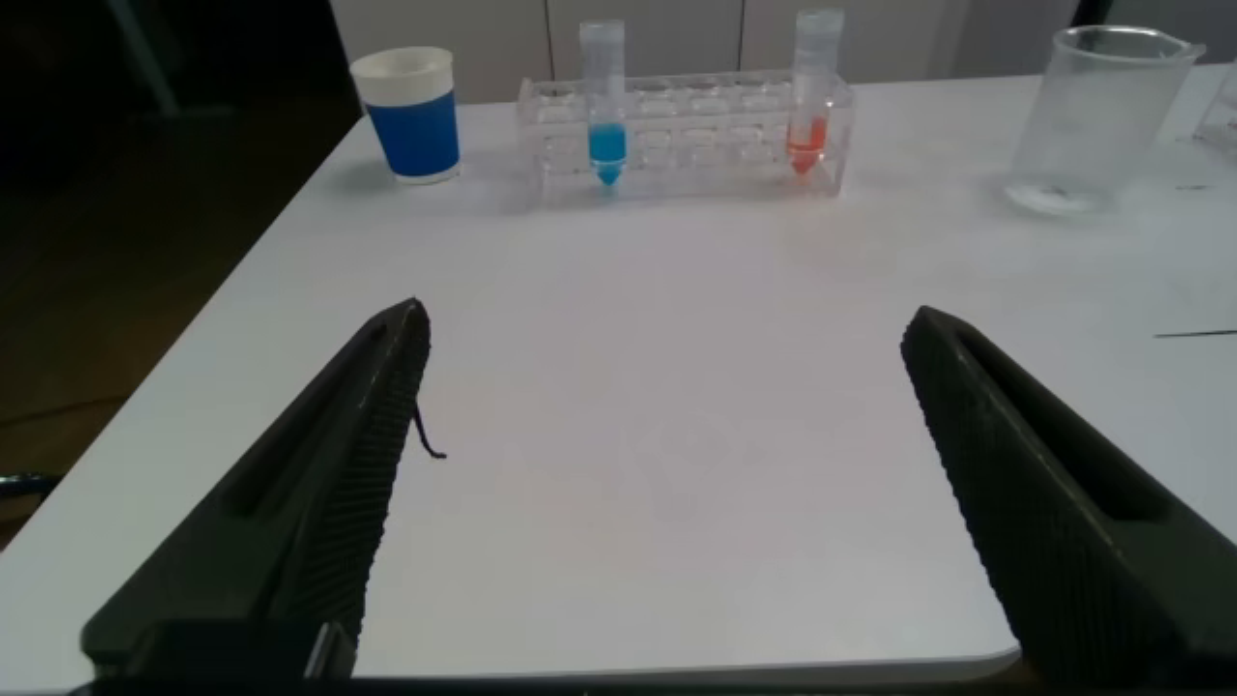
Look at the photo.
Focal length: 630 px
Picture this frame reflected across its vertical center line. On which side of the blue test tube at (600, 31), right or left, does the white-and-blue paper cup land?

Right

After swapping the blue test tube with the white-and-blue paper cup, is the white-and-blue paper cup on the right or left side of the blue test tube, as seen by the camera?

Right

